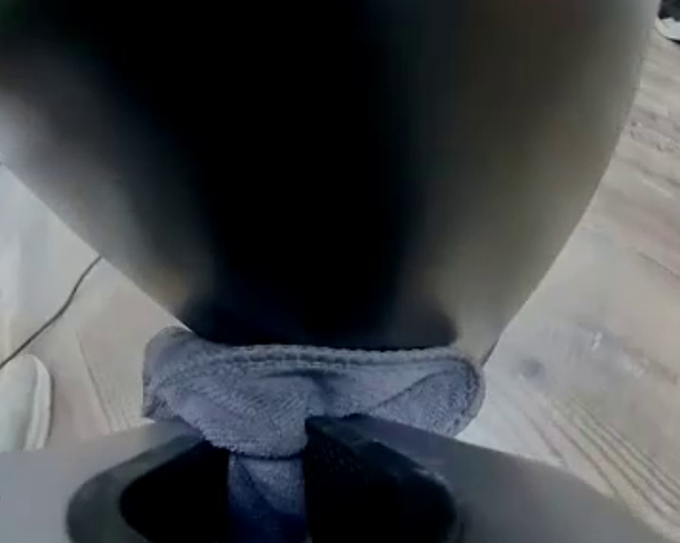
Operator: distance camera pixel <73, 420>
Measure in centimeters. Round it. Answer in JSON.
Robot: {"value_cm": 18}
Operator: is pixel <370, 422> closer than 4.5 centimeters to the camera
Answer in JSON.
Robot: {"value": false}
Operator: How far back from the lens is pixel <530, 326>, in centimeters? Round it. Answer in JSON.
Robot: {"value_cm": 19}
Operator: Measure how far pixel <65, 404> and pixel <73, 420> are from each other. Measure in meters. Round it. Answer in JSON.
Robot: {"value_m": 0.02}
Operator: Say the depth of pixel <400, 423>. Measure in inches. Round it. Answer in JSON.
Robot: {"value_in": 3}
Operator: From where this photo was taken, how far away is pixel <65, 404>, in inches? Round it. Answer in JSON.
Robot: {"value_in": 7}
